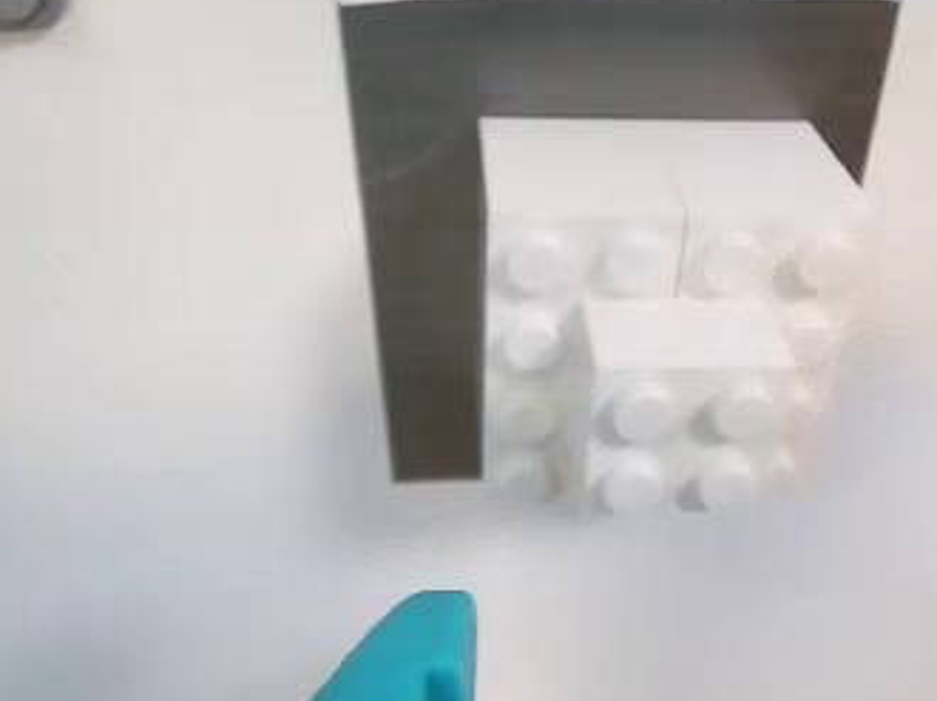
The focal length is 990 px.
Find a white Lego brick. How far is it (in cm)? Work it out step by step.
Location: (688, 381)
Opposite edges: (586, 407), (805, 400)
Span in pixels = √((805 - 586)² + (407 - 400)²) = 219 px
True span ≈ 1.8 cm
Depth = focal length × true span / span in pixels = 990 × 1.8 / 219 = 8.1 cm
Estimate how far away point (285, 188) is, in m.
0.092
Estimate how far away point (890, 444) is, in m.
0.117
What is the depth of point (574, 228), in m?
0.077
